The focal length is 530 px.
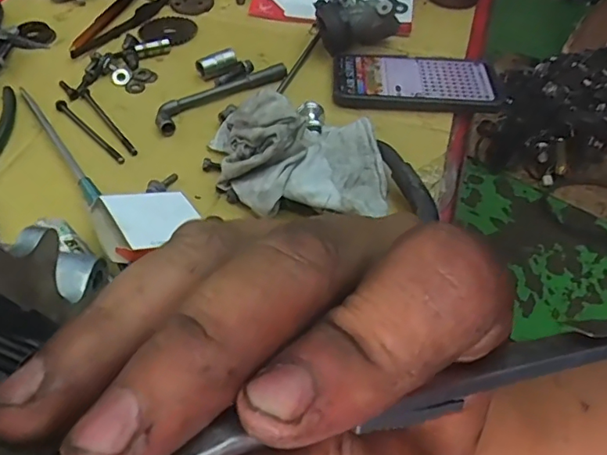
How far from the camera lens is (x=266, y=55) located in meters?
0.58

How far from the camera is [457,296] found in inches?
3.55

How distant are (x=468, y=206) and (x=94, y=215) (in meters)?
1.19

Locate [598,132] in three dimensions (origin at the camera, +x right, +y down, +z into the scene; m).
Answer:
(0.908, -0.292, 1.641)

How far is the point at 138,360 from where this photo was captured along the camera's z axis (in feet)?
0.28

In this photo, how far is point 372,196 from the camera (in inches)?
16.77

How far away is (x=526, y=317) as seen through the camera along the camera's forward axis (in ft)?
3.85

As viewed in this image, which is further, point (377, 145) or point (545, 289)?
point (545, 289)

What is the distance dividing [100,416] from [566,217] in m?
1.55

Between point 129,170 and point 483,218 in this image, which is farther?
point 483,218

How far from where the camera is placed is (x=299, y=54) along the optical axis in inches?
23.48

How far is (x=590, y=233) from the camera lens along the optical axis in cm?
141.8

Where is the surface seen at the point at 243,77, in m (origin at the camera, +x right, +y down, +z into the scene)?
(-0.060, -0.151, 0.536)

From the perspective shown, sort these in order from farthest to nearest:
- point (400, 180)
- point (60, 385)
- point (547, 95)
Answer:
point (547, 95), point (400, 180), point (60, 385)

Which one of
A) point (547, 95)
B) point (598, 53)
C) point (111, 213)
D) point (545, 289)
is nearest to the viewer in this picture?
point (111, 213)

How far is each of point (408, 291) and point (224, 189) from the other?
35.7 centimetres

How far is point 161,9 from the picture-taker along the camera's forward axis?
641 mm

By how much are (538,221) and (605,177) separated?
0.33 m

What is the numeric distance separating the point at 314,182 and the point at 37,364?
31.9cm

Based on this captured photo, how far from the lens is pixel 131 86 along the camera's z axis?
531mm

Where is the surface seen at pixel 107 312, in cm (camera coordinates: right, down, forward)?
(-3.6, 1.6, 9.8)

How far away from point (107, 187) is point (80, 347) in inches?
14.34

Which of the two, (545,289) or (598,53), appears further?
(598,53)
